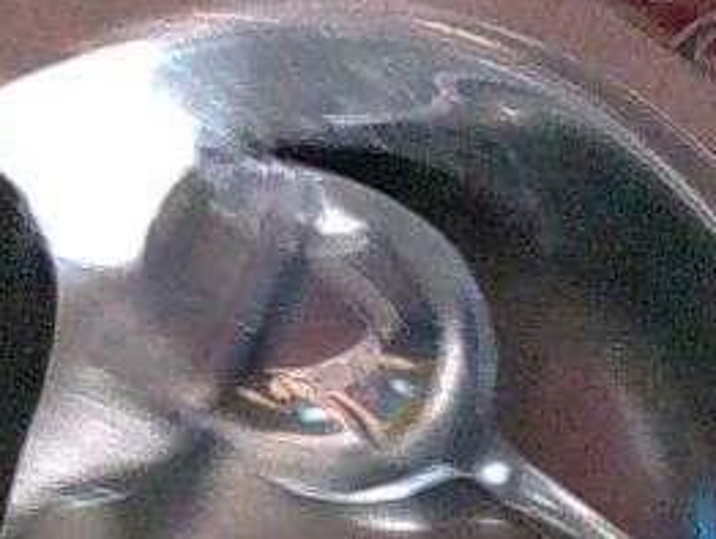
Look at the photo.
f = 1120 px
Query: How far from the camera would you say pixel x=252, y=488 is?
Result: 0.161 m
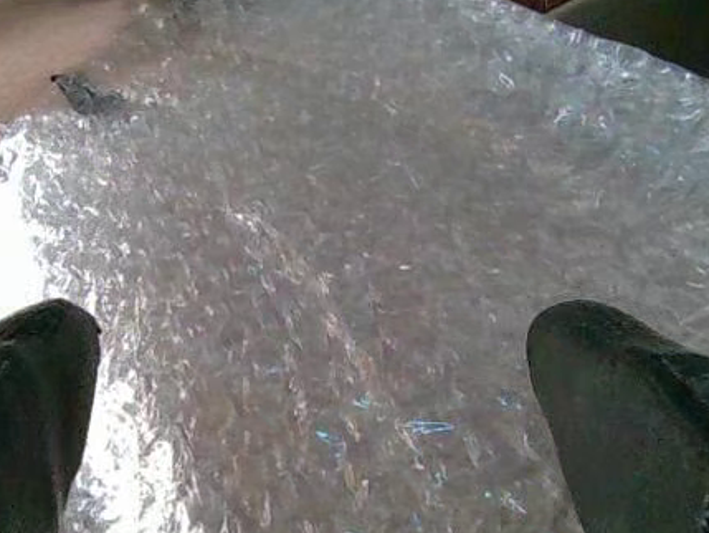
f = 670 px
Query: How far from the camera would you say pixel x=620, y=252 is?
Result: 0.138 m
